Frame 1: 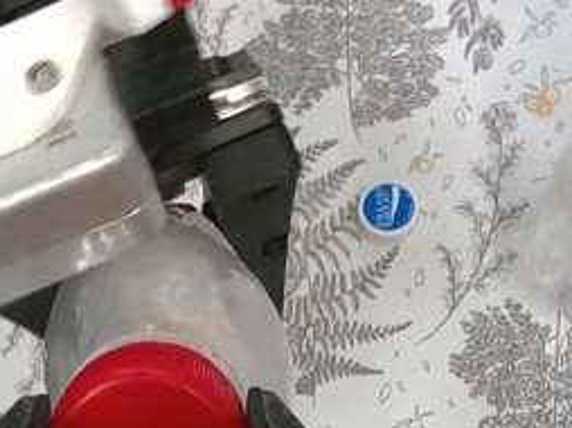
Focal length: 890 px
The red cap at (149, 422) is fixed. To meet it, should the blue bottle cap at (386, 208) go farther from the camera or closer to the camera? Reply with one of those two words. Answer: closer
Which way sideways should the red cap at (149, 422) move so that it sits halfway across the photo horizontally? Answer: right
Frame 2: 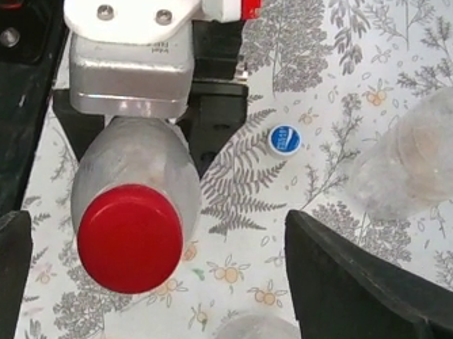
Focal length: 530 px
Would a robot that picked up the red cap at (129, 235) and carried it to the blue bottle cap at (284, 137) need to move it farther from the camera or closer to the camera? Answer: farther
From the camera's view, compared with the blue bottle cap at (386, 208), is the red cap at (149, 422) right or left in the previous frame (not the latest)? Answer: left
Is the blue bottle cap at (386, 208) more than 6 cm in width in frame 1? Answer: no
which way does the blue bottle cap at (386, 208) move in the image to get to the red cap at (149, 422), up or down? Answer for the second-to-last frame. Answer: down
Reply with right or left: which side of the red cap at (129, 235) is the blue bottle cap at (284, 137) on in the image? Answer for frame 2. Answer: right
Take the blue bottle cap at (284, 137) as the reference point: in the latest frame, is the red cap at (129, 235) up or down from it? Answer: down
